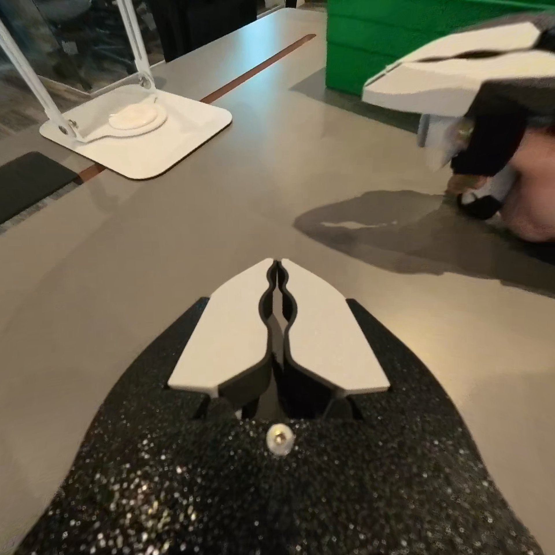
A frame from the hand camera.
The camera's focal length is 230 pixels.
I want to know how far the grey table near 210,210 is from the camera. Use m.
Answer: I'd estimate 0.230 metres.
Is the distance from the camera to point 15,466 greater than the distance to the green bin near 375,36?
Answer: No
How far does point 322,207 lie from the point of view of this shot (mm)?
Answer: 228 millimetres, roughly.
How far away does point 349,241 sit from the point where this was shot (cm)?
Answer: Its depth is about 20.5 centimetres.
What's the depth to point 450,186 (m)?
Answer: Point 450,186 sits about 0.180 metres away.
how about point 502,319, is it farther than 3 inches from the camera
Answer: Yes
